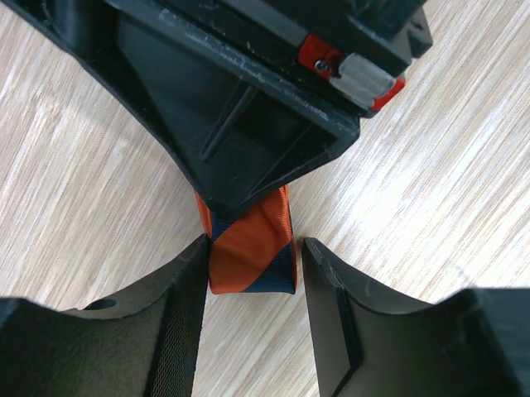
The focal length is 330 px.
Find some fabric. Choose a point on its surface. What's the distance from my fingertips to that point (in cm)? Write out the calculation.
Where the fingertips would meet: at (258, 240), depth ≈ 14.9 cm
Fabric: at (252, 254), depth ≈ 13.4 cm
Ahead = object depth - fingertip depth = 13.4 - 14.9 = -1.5 cm
Right of the fingertips ≈ -0.2 cm
Down from the fingertips ≈ 0.4 cm
Distance = √(ahead² + right² + down²) = √((-1.5)² + (-0.2)² + 0.4²) = 1.6 cm
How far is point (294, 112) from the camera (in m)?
0.083
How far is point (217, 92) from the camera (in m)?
0.084
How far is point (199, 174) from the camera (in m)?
0.112
